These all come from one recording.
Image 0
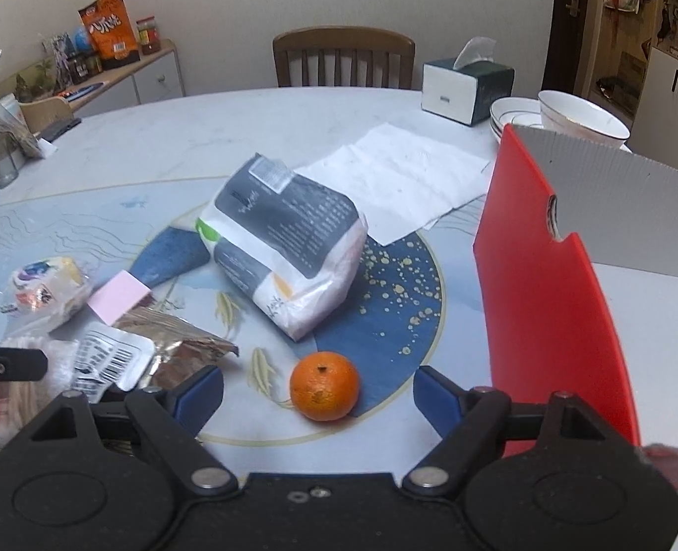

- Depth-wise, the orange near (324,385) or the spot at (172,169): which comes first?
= orange near (324,385)
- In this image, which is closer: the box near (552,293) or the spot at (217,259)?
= box near (552,293)
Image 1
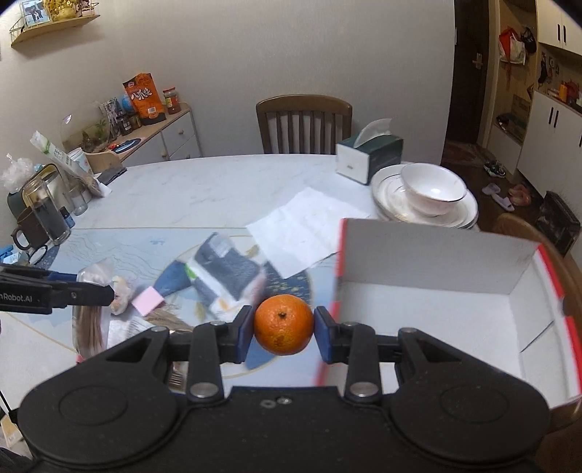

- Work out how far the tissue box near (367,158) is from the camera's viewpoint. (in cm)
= 49.6
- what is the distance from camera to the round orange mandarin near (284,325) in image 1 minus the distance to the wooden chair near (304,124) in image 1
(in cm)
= -106.8
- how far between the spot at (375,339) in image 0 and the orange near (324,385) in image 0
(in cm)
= 6.2
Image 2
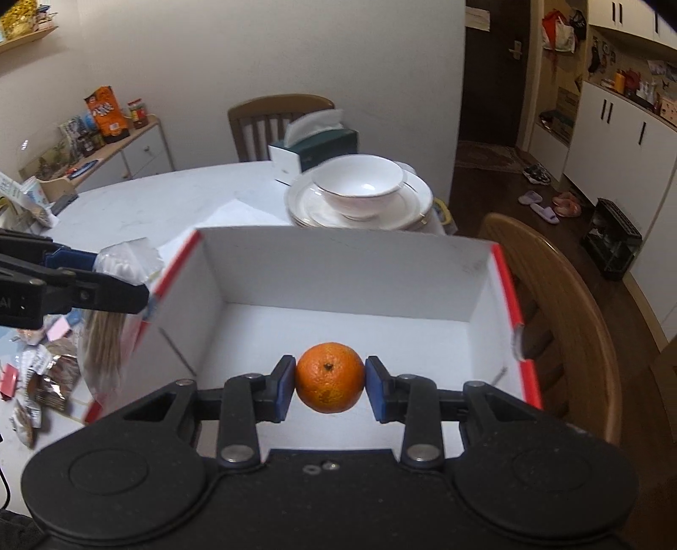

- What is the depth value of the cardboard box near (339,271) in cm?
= 29.5
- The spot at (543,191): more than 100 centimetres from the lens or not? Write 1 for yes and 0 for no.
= 1
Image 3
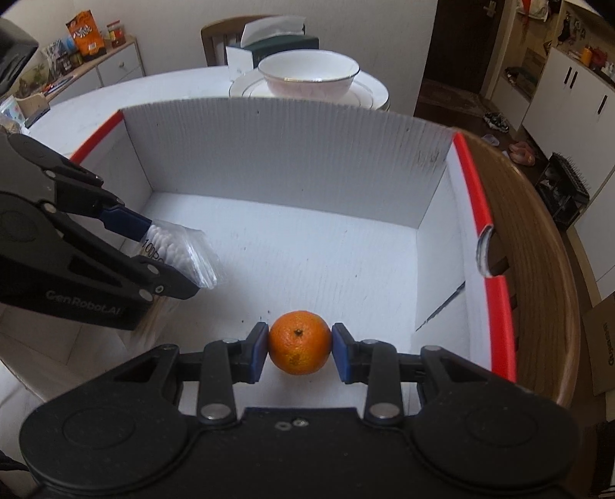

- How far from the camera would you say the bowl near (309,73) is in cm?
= 29.9
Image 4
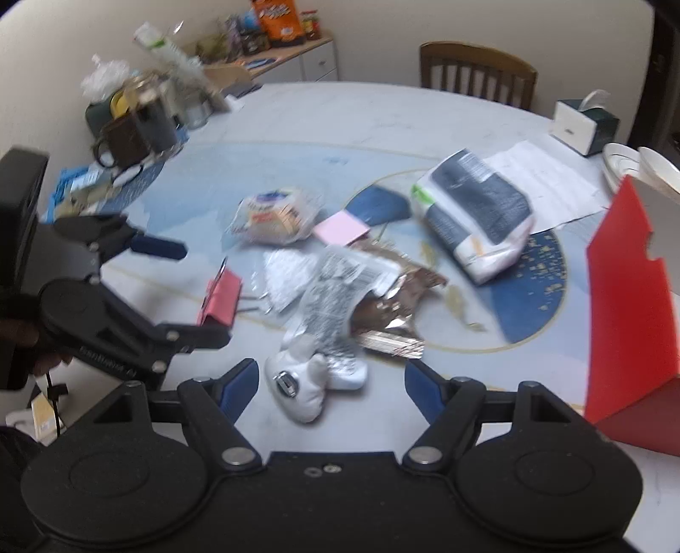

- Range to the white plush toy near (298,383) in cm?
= 19.4
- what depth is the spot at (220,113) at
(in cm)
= 59.1
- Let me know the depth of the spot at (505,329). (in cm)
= 23.2
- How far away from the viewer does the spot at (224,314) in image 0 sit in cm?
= 24.0
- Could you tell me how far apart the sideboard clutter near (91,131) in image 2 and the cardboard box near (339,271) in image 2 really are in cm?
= 138.1
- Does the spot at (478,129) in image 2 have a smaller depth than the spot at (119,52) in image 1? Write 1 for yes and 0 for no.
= 0
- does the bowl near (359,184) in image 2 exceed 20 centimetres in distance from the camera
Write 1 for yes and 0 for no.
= 1
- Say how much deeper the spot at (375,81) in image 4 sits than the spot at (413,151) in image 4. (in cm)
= 71.7
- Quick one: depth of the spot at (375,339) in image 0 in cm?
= 22.6
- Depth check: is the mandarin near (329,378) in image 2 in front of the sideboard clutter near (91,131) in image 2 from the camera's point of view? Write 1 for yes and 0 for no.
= 1
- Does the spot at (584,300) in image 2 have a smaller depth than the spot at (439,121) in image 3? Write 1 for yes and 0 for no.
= 1
